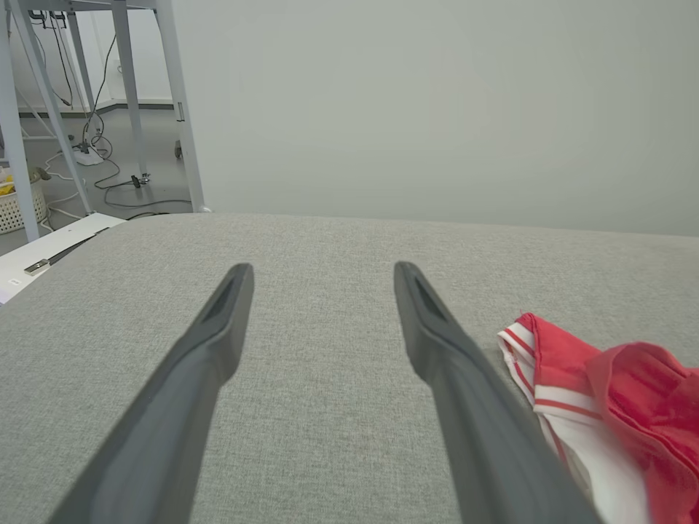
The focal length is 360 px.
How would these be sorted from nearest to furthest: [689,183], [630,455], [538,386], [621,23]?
[630,455], [538,386], [621,23], [689,183]

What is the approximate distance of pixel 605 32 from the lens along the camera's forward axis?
521 millimetres

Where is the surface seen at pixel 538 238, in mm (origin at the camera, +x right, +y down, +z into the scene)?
(221, -29, 440)

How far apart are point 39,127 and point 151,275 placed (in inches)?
108.92

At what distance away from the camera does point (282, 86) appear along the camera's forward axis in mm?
589

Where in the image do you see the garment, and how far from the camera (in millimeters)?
(644, 408), 205 millimeters

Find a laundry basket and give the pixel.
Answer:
[1, 199]

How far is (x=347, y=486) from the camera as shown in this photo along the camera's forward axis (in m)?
0.195

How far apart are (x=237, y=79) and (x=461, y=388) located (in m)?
0.657

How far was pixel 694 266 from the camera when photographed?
1.318 feet

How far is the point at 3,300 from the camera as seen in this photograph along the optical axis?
0.576 meters

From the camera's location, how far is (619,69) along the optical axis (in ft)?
1.793

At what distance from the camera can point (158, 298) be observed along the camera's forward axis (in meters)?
0.307

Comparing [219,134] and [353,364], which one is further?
[219,134]

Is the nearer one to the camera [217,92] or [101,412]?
[101,412]

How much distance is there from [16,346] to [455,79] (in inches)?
25.43

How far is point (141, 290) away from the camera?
0.316m

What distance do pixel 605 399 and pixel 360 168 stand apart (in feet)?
1.757

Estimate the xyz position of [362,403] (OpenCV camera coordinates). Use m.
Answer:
(0.008, 0.091, 0.234)
